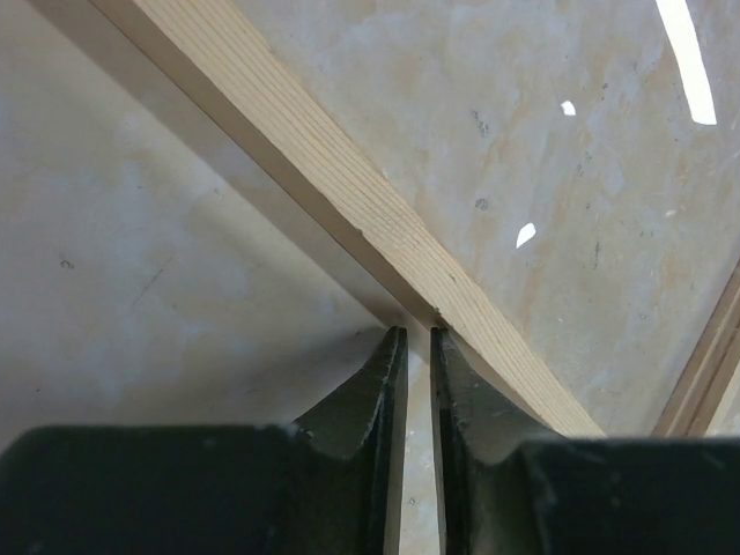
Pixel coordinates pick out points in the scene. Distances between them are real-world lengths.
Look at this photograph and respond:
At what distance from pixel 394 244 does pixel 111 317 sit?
66 mm

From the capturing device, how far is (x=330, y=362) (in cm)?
14.4

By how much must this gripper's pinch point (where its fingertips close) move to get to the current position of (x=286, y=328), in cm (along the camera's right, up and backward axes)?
(-3.7, 0.6, 1.3)

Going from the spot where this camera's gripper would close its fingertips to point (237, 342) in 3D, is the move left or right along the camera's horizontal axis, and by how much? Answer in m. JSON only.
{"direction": "left", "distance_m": 0.048}

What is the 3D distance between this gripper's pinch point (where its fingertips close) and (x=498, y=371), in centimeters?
2.8

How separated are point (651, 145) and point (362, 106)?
0.15 m

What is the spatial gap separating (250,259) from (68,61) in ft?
0.18

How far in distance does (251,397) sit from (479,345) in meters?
0.07

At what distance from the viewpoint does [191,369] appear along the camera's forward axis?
125 mm

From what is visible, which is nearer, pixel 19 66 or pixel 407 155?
pixel 19 66

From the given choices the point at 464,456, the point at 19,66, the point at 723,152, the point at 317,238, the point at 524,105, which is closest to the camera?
the point at 464,456

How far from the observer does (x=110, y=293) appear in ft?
0.37

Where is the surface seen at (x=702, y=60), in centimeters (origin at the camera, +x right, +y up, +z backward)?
(15.8, 10.3, -22.1)

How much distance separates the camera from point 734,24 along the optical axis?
0.23 metres

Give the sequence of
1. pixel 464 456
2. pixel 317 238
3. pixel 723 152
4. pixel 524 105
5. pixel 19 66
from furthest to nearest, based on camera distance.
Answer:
pixel 723 152, pixel 524 105, pixel 317 238, pixel 19 66, pixel 464 456

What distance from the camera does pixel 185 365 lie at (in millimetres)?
124

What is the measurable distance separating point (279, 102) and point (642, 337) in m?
0.20

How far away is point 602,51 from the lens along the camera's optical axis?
185mm

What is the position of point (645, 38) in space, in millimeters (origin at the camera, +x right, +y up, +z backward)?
(115, 100, -197)

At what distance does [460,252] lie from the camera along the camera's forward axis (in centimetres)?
16.2

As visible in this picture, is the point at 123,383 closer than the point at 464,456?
No

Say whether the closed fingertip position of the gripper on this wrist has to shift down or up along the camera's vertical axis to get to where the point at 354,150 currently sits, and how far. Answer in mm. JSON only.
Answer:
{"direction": "up", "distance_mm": 49}

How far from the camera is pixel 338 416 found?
85mm

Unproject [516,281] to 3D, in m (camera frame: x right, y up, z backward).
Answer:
(0.053, -0.002, -0.178)

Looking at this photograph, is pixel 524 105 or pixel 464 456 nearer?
pixel 464 456

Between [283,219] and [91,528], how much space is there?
0.341ft

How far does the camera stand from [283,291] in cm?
13.4
